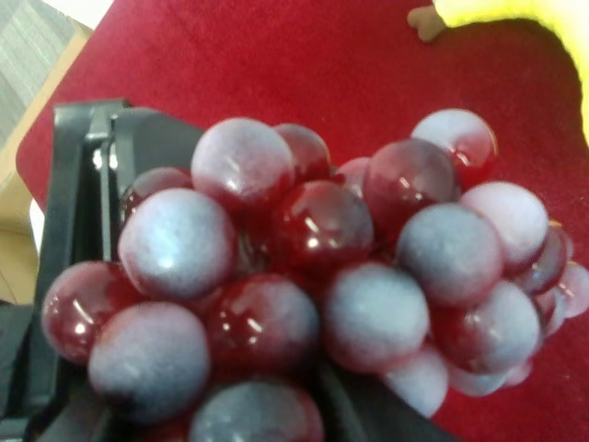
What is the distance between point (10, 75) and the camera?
1686mm

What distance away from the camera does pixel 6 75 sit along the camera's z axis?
169.5 cm

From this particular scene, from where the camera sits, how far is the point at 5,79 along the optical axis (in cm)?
169.8

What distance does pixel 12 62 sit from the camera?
1.69m

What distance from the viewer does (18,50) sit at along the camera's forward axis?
1676 millimetres

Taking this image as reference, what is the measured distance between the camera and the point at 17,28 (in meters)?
1.70
